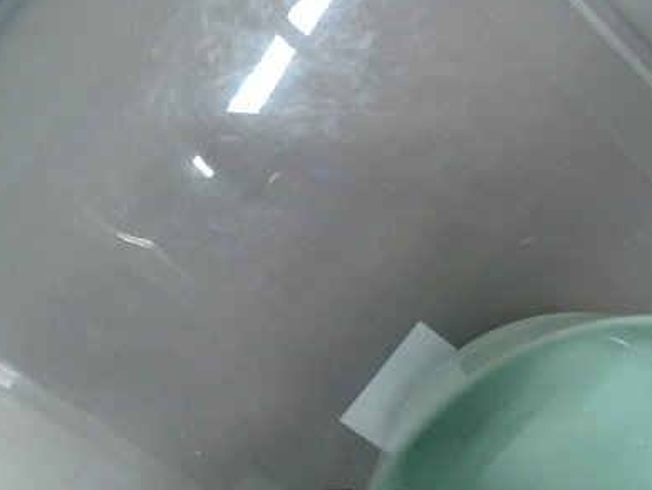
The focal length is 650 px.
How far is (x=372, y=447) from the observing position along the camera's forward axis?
0.174m

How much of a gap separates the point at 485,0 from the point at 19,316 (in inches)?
5.43

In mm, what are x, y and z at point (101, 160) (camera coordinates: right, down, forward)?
(-53, -20, 165)

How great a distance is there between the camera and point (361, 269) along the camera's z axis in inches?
6.59

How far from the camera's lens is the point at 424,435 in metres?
0.171

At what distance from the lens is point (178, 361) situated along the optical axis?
0.172 m

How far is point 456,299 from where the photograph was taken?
0.168 metres

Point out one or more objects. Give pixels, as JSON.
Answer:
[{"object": "clear plastic bin", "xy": [292, 24]}]

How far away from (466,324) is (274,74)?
0.079m

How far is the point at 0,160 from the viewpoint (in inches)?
6.50

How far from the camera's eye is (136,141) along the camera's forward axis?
0.537 feet

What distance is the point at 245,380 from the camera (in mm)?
172

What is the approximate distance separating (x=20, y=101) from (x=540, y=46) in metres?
0.124

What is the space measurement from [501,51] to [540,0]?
15mm

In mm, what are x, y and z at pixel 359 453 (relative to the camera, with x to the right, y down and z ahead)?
(9, 57, 175)
